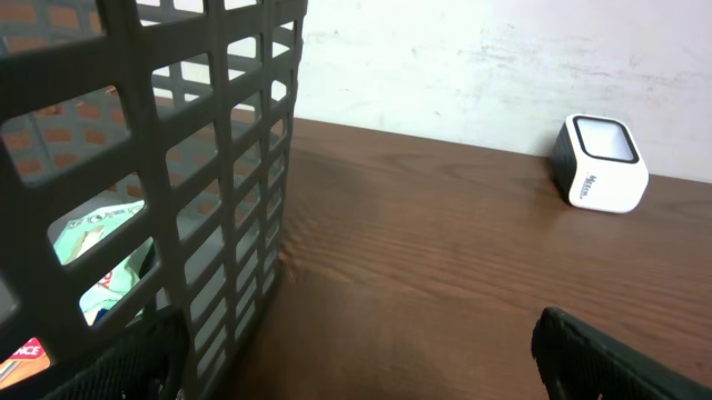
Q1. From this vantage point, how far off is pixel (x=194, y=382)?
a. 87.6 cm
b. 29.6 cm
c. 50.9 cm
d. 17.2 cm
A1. d.

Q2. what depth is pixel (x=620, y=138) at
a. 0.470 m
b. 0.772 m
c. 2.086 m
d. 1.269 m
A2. a.

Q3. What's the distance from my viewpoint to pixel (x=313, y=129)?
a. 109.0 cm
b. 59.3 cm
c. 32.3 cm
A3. b.

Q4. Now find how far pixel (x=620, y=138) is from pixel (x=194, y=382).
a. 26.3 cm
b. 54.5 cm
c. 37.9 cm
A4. b.

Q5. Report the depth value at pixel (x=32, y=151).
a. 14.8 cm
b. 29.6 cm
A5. b.

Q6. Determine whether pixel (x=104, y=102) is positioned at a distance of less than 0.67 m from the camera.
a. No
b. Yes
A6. b.

